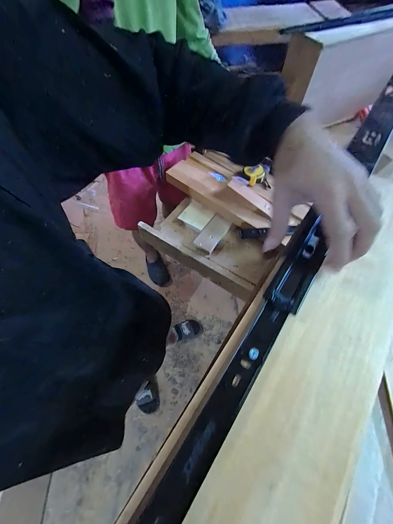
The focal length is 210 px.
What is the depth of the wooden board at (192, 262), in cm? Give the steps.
Edges: (141, 223), (250, 295)
Physical span ≈ 36.0 cm
Apparent span = sqrt((250 - 141)^2 + (295 - 223)^2) = 131 px
Distance = focal length * physical span / apparent span = 210 * 36.0 / 131 = 57.7 cm
